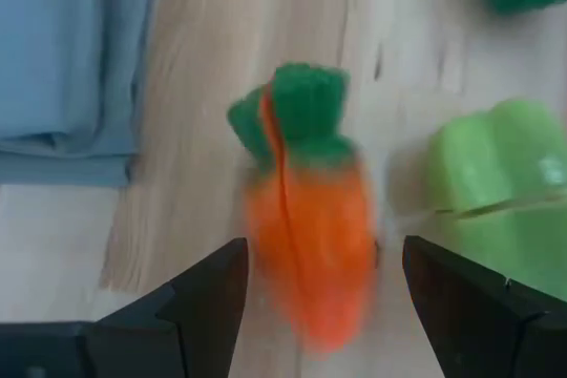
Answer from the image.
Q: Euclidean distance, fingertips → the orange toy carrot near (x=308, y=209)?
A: 0.019 m
